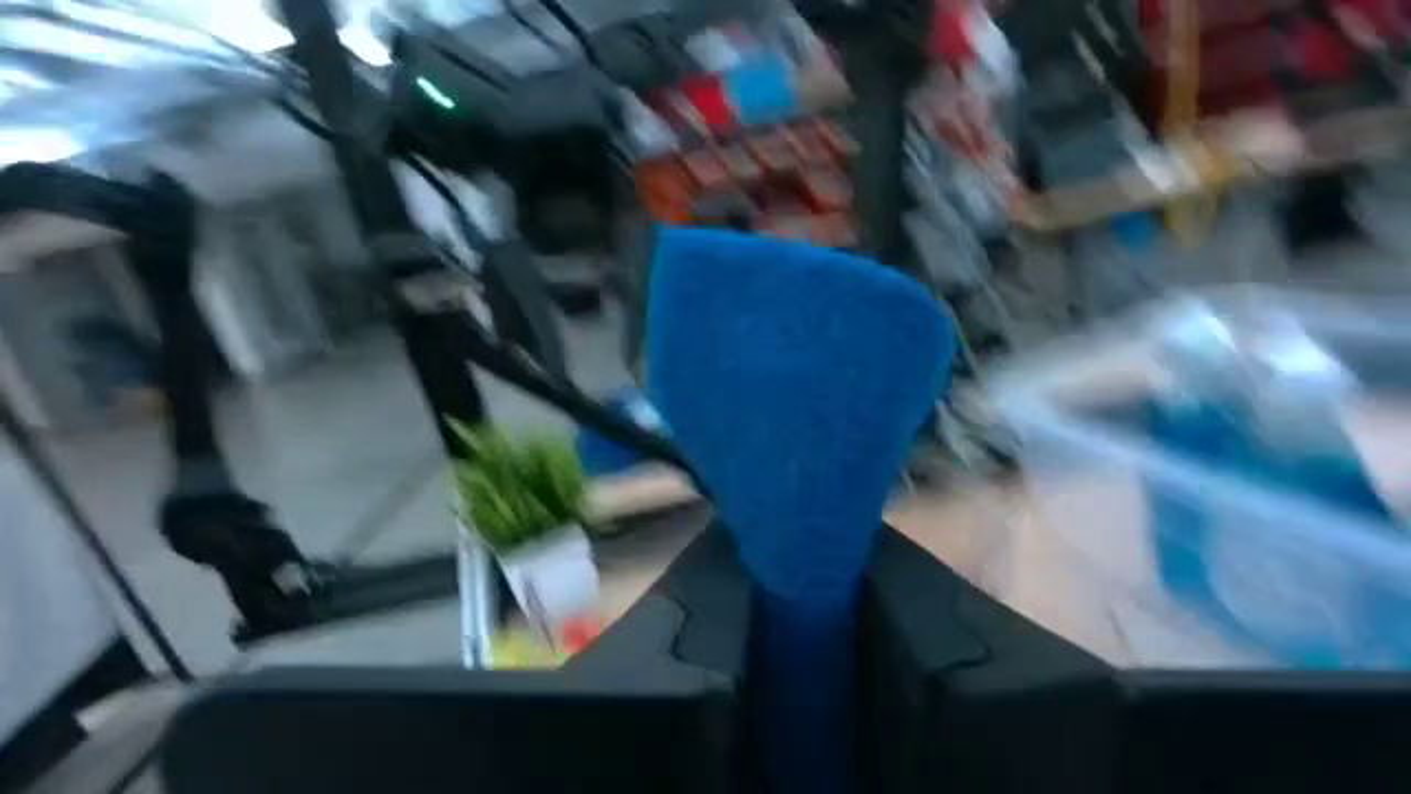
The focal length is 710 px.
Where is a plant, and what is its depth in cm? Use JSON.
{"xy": [521, 486], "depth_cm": 51.5}
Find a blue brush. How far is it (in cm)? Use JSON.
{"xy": [801, 340], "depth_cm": 7.6}
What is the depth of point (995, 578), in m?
0.466
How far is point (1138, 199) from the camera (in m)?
1.921
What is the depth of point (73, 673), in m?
2.001
